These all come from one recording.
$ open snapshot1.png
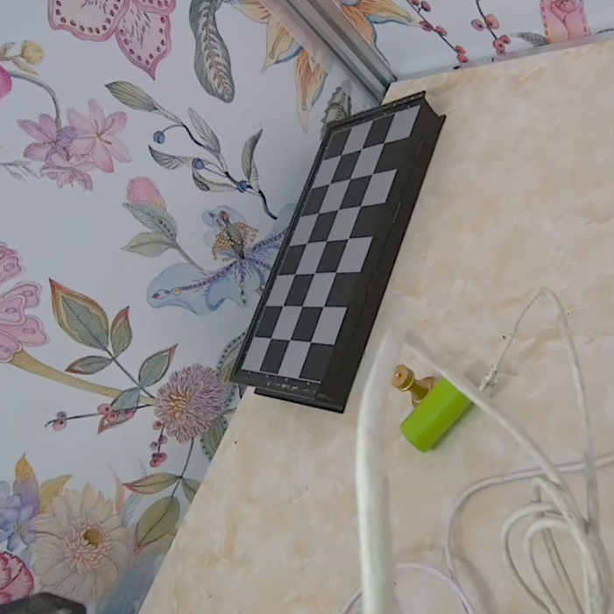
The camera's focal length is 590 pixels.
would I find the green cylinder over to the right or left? Right
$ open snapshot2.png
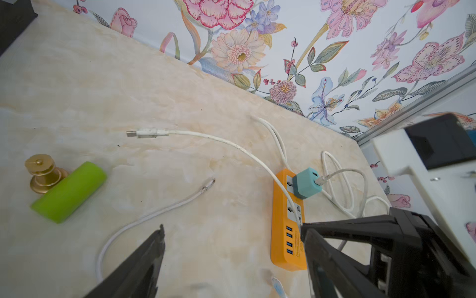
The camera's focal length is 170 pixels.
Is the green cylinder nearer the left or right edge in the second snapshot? Left
